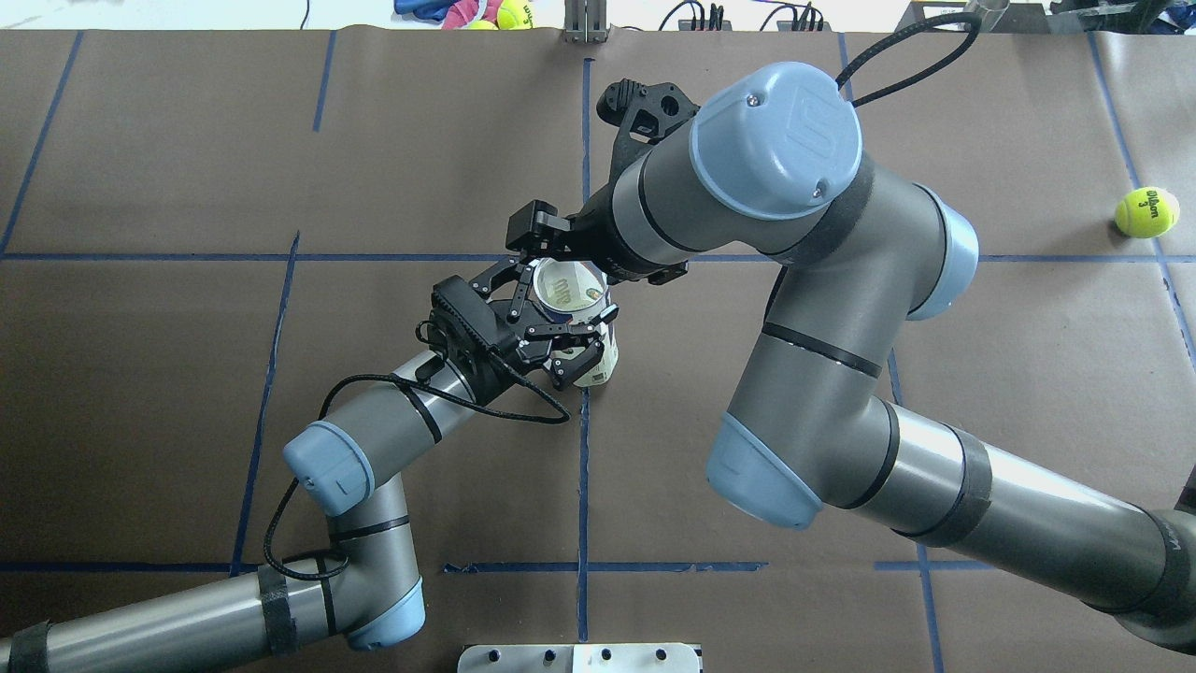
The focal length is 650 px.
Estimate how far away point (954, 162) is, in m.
0.959
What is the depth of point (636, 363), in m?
0.844
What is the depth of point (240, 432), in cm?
81.3
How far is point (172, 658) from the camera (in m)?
0.525
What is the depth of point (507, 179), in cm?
94.1
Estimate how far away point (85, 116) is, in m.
0.977
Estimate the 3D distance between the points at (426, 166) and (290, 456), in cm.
54.3
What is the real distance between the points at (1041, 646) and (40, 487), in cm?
117.0
